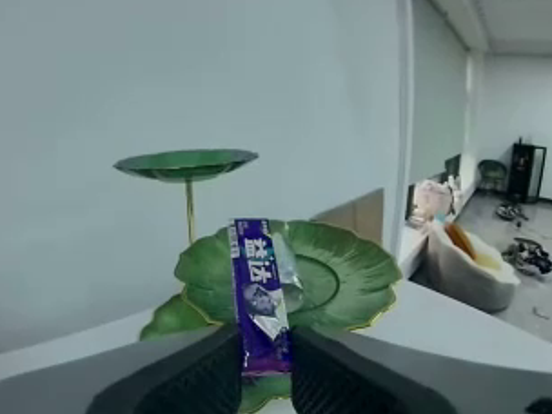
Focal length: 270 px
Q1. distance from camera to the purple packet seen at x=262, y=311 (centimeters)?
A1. Around 11.2 centimeters

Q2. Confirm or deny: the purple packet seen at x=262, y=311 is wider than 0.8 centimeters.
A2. Yep

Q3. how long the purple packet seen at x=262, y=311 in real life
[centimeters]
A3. Around 6.9 centimeters

